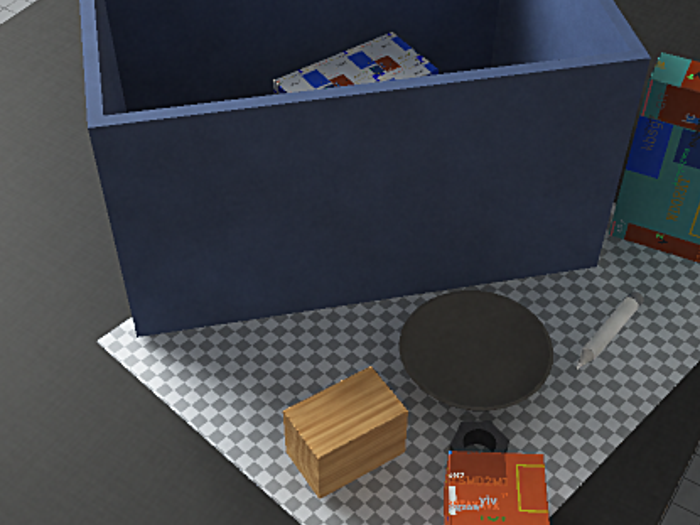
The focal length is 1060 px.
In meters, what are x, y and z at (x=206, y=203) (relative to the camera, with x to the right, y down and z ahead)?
(-0.105, -0.043, 0.780)

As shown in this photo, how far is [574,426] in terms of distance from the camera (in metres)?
0.810

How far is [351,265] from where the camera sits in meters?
0.861

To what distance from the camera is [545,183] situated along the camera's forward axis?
32.95 inches

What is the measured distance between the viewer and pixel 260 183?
77.6 centimetres

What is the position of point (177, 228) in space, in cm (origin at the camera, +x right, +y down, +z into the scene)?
(-12.9, -2.5, 79.2)

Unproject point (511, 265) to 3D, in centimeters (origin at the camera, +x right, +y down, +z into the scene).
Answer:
(13.8, 0.3, 90.1)

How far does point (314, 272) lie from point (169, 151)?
17.6 cm

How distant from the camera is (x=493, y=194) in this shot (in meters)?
0.835

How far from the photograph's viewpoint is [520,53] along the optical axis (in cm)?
101.5

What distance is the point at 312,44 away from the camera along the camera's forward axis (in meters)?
1.049

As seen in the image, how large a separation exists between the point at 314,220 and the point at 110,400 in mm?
214

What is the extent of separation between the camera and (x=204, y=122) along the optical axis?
2.384 ft

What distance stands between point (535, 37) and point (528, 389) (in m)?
0.340

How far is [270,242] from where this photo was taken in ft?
2.698
